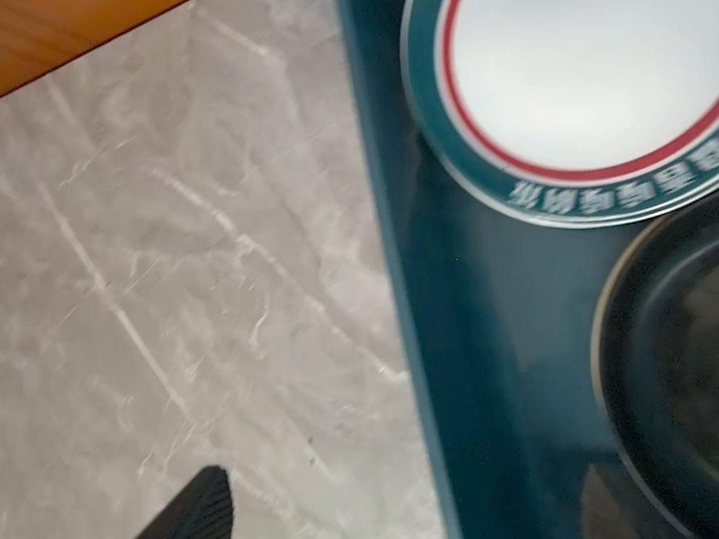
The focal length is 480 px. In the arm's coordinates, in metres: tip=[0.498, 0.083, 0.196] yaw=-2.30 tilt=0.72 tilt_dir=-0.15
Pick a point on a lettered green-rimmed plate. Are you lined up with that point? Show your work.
Lettered green-rimmed plate: at (624, 17)
Spot straight below the gripper: (555, 363)
Offset right in the picture ≈ 0.041 m
Offset up in the picture ≈ 0.155 m
Picture right, in the arm's axes = (cos(yaw), sin(yaw)) = (cos(-2.30), sin(-2.30)) = (-0.666, -0.746)
Picture up, in the arm's axes = (-sin(yaw), cos(yaw)) = (0.746, -0.666)
Move = offset right * picture right + offset up * picture up = 0.041 * (-0.666, -0.746) + 0.155 * (0.746, -0.666) = (0.088, -0.134) m
New position = tip + move = (0.498, 0.083) + (0.088, -0.134) = (0.586, -0.051) m
Length of the move = sqrt(0.088^2 + (-0.134)^2) = 0.160 m
Lined up (within 0.02 m)? 0.160 >= 0.02, so no
